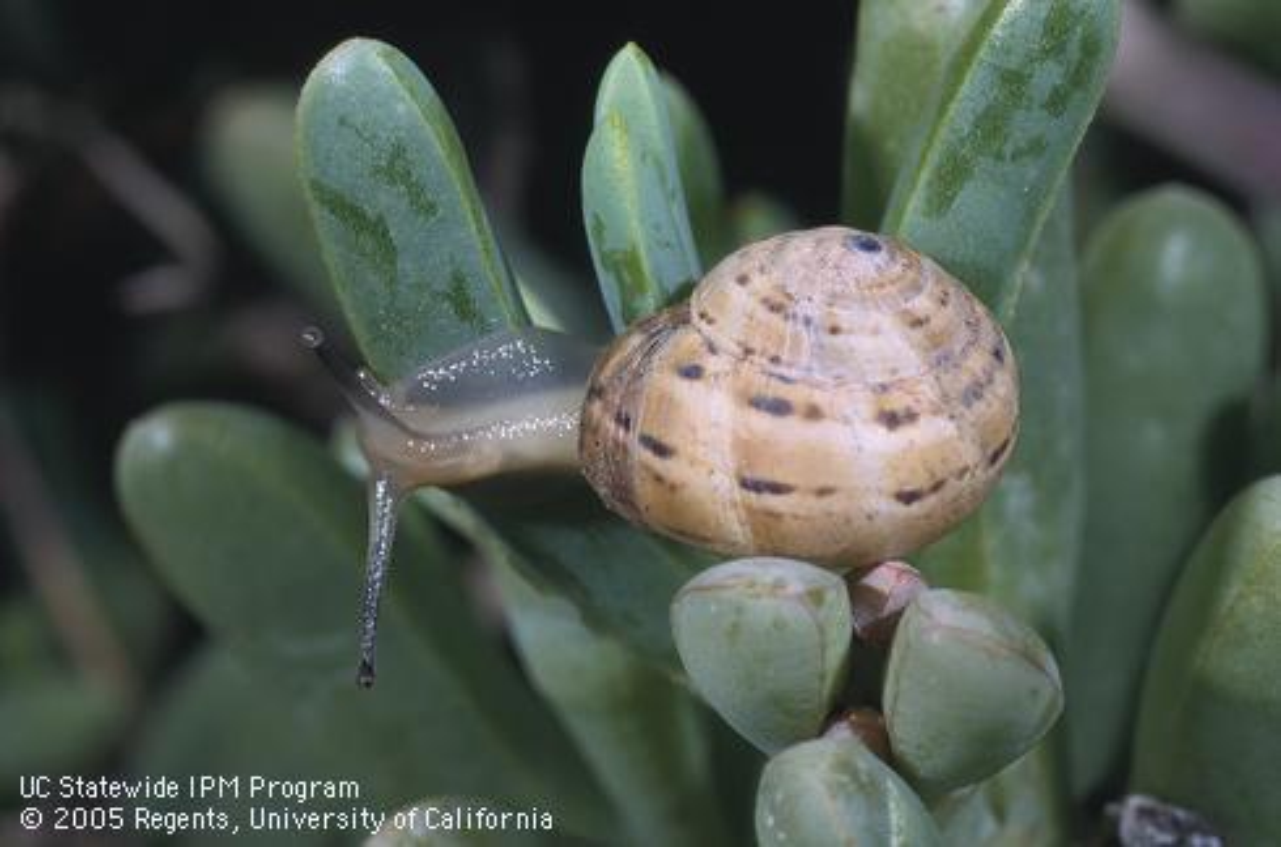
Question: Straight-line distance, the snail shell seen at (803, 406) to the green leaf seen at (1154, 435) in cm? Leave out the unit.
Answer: 2.1

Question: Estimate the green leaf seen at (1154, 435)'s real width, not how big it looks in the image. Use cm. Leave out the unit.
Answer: 0.6

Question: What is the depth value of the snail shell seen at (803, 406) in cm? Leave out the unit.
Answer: 9.8

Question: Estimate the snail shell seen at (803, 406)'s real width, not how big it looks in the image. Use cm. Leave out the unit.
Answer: 1.5

